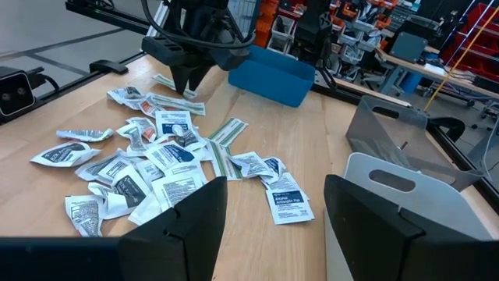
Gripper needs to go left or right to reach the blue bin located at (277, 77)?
Right.
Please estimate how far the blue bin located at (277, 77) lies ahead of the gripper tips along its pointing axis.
~441 mm.
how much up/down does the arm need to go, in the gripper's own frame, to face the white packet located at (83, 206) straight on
Down by 87 mm.
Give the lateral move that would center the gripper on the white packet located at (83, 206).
Left by 172 mm.
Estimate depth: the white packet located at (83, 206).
~239 mm.
